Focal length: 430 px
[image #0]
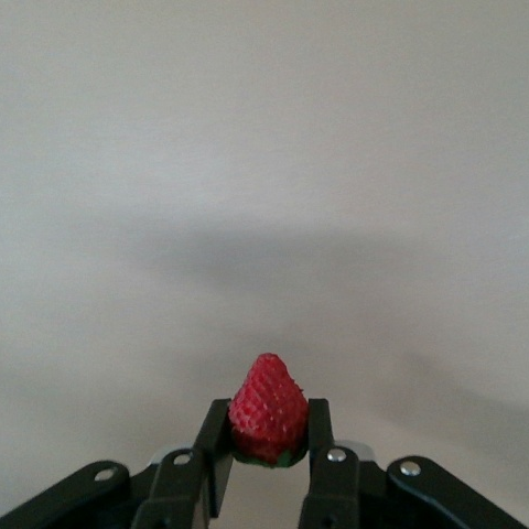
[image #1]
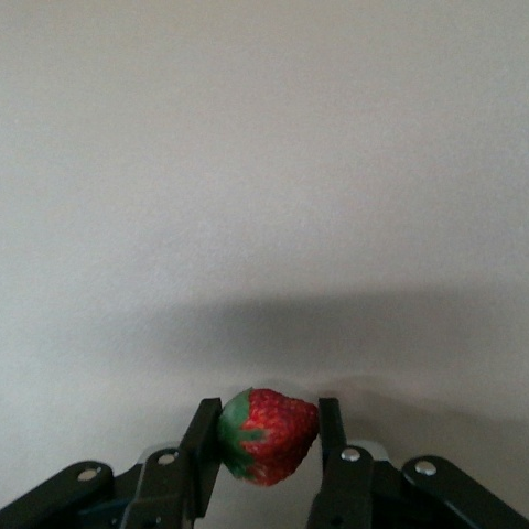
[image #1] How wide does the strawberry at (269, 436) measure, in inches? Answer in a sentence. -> The real-world width of the strawberry at (269, 436) is close to 1.2 inches.
